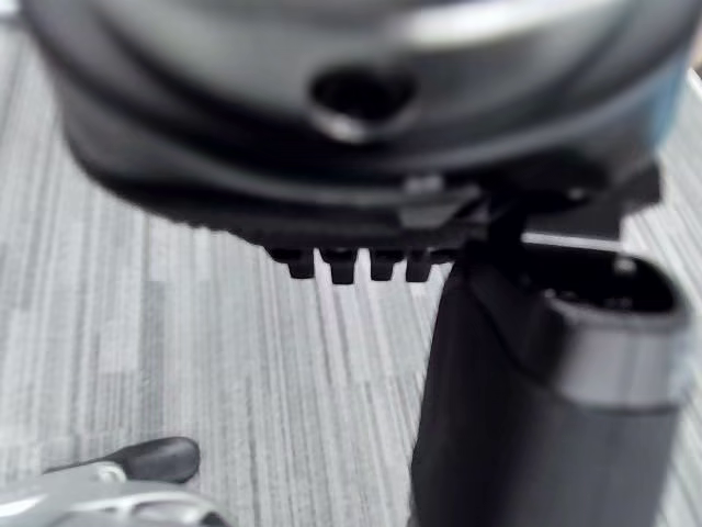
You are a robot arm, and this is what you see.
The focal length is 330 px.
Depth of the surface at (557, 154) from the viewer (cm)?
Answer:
~4.3 centimetres
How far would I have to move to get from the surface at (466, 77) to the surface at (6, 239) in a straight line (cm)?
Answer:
~85.6 centimetres
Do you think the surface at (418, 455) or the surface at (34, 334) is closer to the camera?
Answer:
the surface at (418, 455)
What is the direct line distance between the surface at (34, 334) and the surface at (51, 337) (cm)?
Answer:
~2.7 centimetres
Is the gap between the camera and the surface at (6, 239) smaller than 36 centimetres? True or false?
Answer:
false
